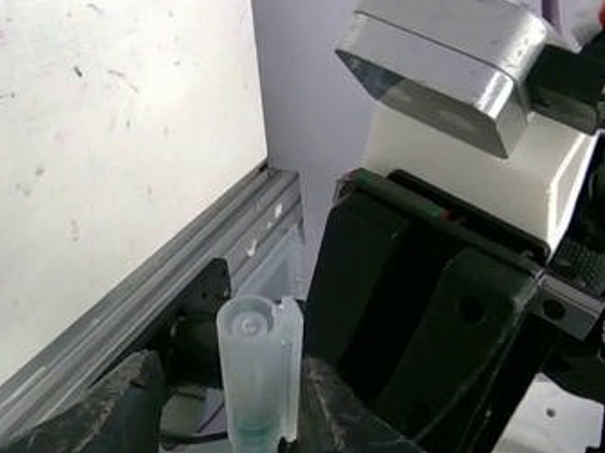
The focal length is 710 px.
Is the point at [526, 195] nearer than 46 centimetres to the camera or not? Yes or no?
yes
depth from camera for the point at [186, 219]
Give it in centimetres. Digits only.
60.3
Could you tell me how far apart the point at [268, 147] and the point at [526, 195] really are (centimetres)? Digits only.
64.4
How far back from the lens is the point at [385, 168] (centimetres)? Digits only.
20.7
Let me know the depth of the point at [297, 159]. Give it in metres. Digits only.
0.819
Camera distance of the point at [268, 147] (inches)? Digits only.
32.2
